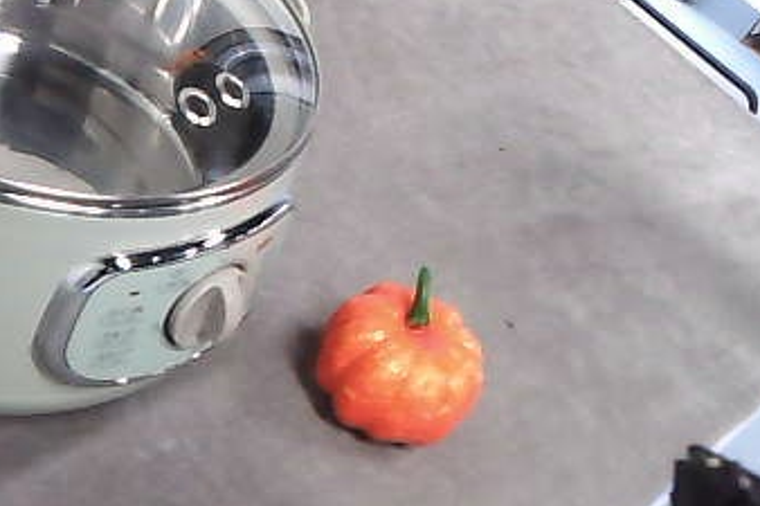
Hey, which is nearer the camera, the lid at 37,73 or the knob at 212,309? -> The knob, I think.
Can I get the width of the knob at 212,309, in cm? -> About 3.9 cm, judging by the image.
